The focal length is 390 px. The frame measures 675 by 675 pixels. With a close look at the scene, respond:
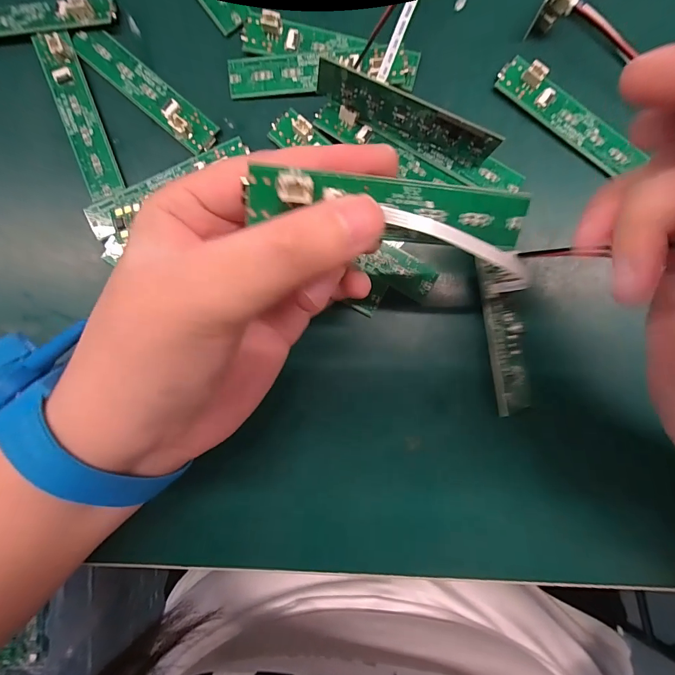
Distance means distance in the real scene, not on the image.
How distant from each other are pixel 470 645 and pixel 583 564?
9.8 centimetres

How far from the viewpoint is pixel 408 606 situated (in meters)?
0.247

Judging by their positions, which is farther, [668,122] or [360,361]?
[360,361]

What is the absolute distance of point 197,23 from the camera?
18.7 cm

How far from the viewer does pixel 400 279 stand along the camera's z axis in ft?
0.610

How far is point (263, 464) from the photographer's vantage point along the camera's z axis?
18.3 centimetres

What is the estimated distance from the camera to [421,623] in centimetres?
23.9

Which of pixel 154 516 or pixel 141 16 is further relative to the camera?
pixel 141 16

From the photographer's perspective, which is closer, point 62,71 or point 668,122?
point 668,122

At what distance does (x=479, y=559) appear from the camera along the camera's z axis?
0.618 feet

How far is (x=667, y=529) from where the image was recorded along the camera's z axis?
0.548ft

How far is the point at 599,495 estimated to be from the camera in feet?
0.590

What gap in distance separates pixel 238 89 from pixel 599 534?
10.69 inches

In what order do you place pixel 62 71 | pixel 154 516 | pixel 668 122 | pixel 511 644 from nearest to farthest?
pixel 668 122
pixel 154 516
pixel 62 71
pixel 511 644

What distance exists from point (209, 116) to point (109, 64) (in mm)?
54

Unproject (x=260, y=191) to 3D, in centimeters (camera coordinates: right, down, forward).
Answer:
(-2.1, -3.9, 10.4)

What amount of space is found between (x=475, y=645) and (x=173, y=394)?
245 millimetres

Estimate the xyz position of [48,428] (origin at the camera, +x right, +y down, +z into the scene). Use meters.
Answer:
(-0.085, 0.027, 0.114)

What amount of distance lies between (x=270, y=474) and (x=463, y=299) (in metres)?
0.125

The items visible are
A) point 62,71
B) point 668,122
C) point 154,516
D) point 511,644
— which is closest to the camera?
point 668,122

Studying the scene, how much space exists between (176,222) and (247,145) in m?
0.088

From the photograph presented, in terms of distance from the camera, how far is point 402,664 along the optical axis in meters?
0.195

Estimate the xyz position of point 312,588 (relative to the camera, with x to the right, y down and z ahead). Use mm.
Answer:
(-17, 172, 263)
